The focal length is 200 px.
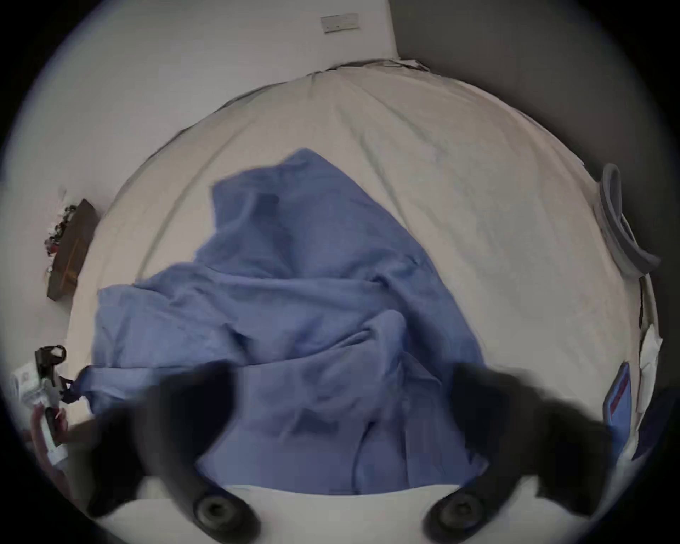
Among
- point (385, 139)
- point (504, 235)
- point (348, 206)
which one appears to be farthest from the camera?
point (385, 139)

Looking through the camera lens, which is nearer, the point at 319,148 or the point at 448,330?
the point at 448,330

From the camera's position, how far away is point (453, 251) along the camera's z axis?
15.1 centimetres

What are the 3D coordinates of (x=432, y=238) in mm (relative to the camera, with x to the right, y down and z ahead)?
(79, -29, 159)

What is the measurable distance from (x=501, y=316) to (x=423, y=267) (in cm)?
7.6

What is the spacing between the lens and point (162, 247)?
0.782ft

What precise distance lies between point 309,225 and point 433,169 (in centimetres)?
15.8

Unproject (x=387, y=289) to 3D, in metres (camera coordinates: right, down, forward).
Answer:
(0.043, 0.016, 0.181)

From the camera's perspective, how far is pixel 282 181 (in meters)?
0.223

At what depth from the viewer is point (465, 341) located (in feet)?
0.433

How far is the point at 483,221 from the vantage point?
0.510ft

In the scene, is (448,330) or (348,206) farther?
(348,206)

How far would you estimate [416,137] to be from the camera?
22.6 centimetres

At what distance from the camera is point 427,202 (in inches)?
6.91

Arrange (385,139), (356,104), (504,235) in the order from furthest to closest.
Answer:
(356,104) → (385,139) → (504,235)

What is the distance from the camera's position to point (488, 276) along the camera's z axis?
0.135m

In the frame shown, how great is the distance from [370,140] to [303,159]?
96mm

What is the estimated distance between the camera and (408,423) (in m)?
0.131

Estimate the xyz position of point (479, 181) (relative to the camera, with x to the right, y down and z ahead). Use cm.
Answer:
(15.6, -10.2, 17.6)

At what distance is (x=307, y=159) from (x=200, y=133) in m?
0.653

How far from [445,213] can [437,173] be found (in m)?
0.060

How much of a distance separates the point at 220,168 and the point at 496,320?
17.17 inches

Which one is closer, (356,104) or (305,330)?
(305,330)
